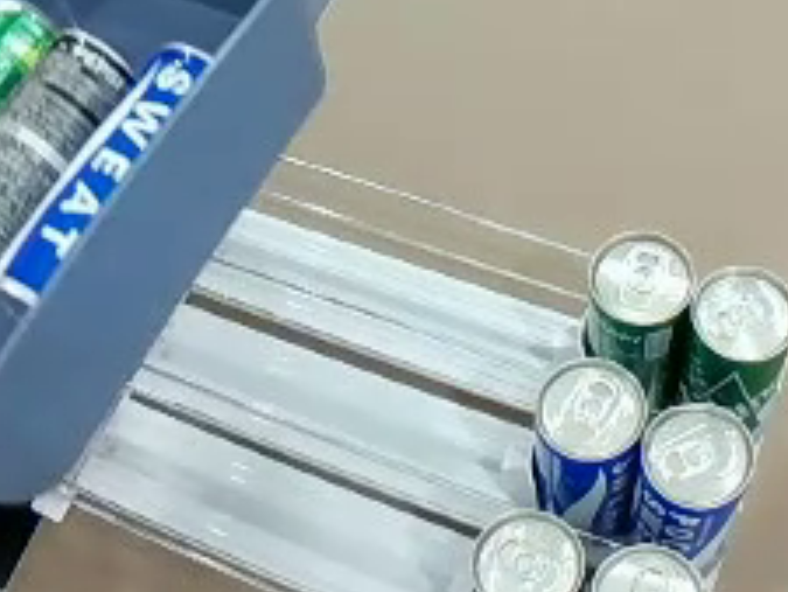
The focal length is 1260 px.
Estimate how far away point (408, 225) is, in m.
0.795
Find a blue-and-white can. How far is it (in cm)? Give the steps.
Location: (590, 415)
Opposite edges: (536, 439), (640, 454)
Span in the image = sqrt((640 - 536)**2 + (454 - 439)**2) = 105 px
Physical span ~ 4.8 cm
Distance from the camera = focal length * physical span / span in the image = 1260 * 4.8 / 105 = 57.6 cm
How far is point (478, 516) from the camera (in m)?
0.686
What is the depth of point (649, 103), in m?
0.835
